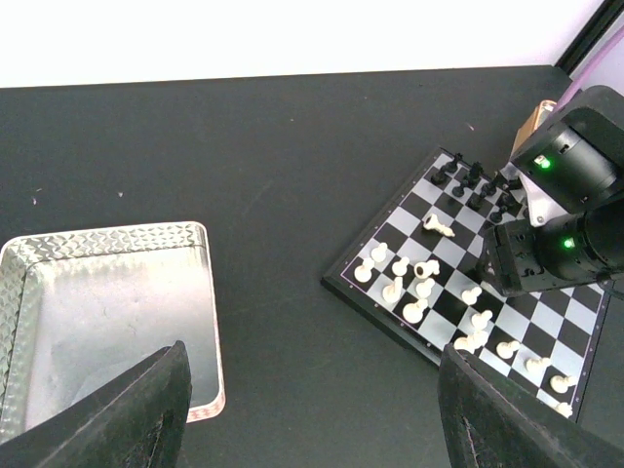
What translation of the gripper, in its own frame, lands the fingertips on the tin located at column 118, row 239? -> 194 millimetres to the left, then 91 millimetres down, then 256 millimetres forward.
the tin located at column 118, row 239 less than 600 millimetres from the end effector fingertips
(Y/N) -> Y.
